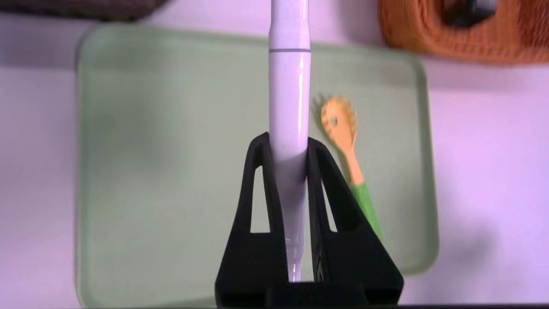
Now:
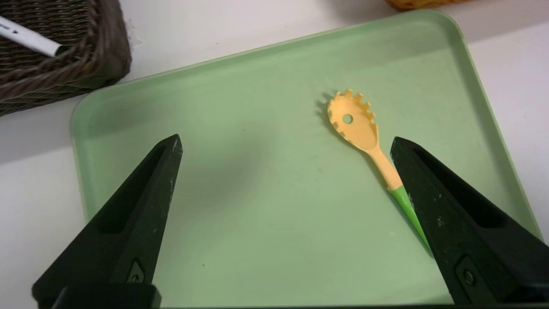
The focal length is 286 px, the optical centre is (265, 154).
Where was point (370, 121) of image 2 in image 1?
[351, 127]
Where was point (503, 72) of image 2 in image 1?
[444, 118]
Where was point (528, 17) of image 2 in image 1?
[466, 84]
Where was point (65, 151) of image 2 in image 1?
[63, 74]
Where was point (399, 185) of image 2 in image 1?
[359, 182]
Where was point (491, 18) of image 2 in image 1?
[445, 76]
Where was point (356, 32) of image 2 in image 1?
[356, 53]
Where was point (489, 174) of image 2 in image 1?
[418, 190]
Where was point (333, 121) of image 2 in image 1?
[324, 119]
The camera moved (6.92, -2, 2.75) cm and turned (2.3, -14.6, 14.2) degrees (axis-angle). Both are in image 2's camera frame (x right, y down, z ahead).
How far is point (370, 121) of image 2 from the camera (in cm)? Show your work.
In image 1: (351, 127)
Lens distortion: small
Corrected for the turn = (351, 127) rotated by (-2.3, 14.6, -14.2) degrees = (428, 104)
Shift in x = 428 - 370 = 58 px
Pixels from centre = 428 - 265 = 163 px
Depth = (focal length · move right - pixels from centre · move ahead) / shift = (286 · 6.92 - 163 · 2.75) / 58 = (1979.12 - 448.25) / 58 = 1530.87 / 58 = 26.4 cm
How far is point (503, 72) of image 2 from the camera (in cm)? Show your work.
In image 1: (444, 118)
Lens distortion: small
Corrected for the turn = (444, 118) rotated by (-2.3, 14.6, -14.2) degrees = (547, 61)
Shift in x = 547 - 503 = 44 px
Pixels from centre = 547 - 265 = 282 px
Depth = (focal length · move right - pixels from centre · move ahead) / shift = (286 · 6.92 - 282 · 2.75) / 44 = (1979.12 - 775.5) / 44 = 1203.62 / 44 = 27.4 cm
